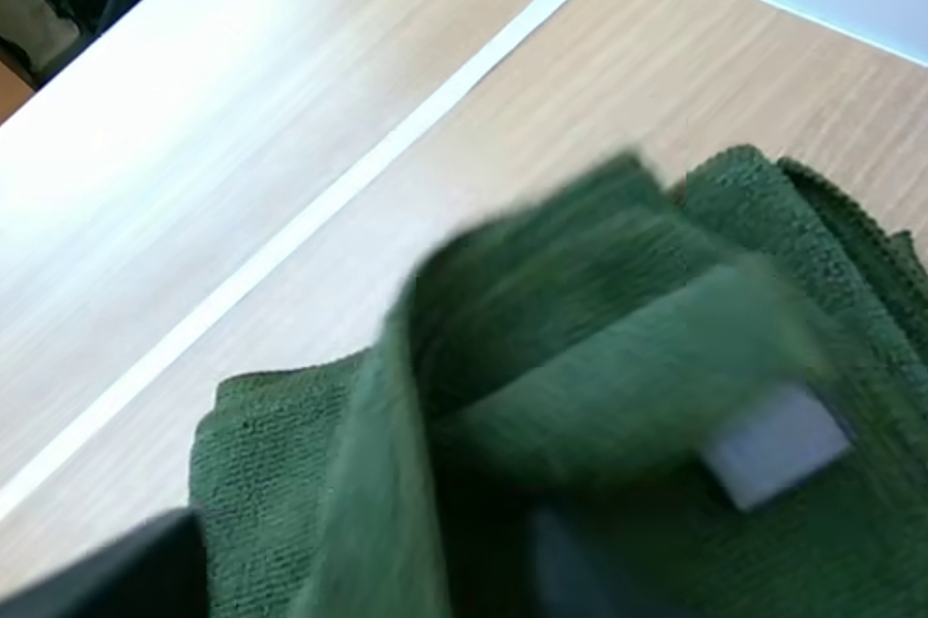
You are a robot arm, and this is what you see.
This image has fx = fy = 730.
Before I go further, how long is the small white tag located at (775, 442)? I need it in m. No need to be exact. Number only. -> 0.02
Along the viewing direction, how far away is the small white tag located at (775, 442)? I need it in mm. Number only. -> 131
